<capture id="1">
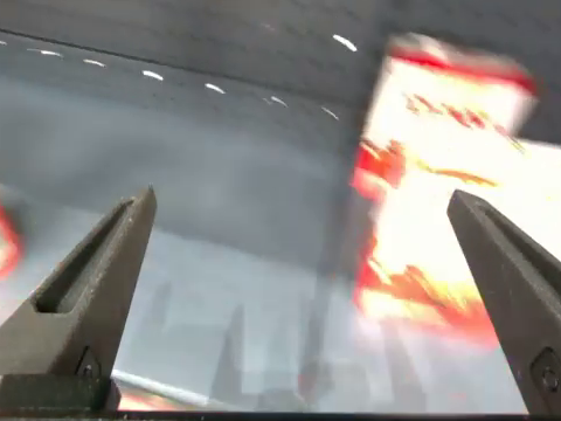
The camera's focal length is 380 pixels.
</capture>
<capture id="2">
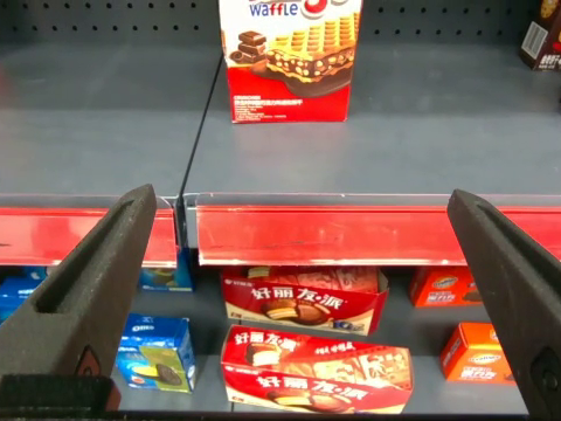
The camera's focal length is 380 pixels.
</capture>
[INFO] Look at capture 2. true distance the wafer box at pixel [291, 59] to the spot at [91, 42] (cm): 31.7
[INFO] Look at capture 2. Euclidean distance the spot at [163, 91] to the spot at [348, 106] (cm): 18.6
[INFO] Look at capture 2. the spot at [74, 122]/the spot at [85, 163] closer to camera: spot at [85, 163]
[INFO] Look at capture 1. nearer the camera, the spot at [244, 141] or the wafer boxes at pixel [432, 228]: wafer boxes at pixel [432, 228]
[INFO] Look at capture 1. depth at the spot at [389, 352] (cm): 28.4
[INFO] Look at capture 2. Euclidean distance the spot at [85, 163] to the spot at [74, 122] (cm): 7.2
